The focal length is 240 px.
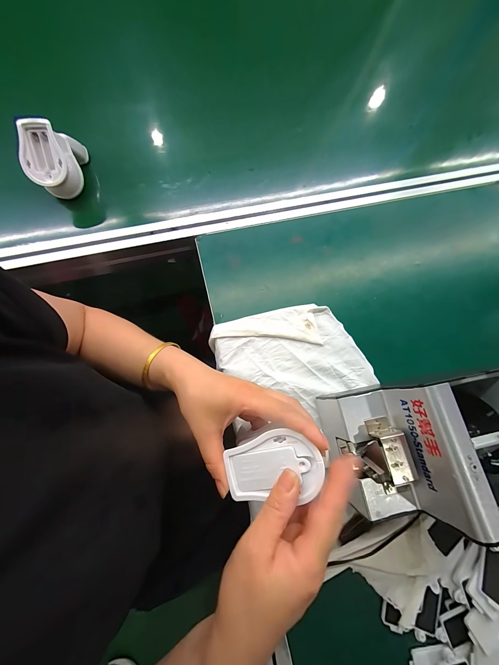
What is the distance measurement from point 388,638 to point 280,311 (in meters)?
0.417

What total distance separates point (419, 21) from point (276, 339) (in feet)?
4.704

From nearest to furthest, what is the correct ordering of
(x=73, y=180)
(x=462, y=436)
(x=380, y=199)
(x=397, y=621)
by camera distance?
(x=462, y=436), (x=397, y=621), (x=73, y=180), (x=380, y=199)

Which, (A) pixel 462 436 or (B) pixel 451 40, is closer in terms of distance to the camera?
(A) pixel 462 436

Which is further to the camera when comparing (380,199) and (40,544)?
(380,199)

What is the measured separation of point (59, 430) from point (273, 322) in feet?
0.910

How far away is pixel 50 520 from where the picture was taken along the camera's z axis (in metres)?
0.154

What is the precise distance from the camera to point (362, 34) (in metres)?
0.768

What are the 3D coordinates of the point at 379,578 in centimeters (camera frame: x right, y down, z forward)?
(15.3, 29.0, 28.3)

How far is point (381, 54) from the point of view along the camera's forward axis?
0.927 metres

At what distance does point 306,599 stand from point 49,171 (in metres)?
0.583

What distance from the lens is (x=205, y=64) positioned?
711mm

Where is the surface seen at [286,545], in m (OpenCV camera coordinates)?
(0.028, 0.160, 0.180)

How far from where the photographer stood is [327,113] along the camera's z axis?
107.8 centimetres

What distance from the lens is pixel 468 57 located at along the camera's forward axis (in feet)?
3.407

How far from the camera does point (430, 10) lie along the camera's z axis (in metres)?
0.905

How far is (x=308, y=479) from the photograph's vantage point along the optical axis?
8.17 inches

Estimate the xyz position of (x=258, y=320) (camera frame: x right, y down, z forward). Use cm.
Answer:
(1.3, -1.9, 36.9)

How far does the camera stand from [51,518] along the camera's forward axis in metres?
0.155

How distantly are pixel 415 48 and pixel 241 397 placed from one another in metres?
1.542

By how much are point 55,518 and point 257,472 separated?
5.78 inches

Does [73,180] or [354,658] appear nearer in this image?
[354,658]

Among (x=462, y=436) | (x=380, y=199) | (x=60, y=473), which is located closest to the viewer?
(x=60, y=473)
